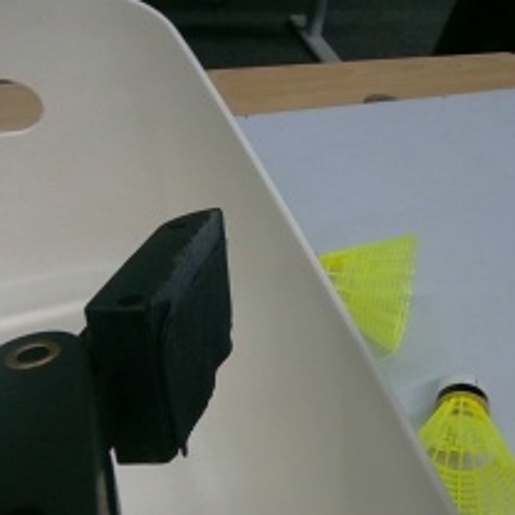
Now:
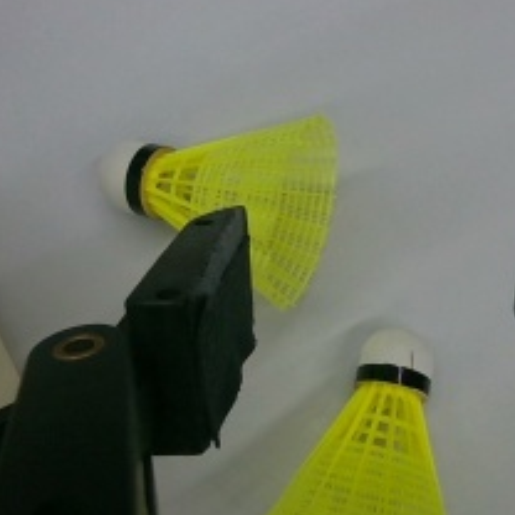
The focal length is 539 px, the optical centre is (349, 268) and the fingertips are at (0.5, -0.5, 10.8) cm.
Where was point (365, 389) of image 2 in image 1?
[446, 402]
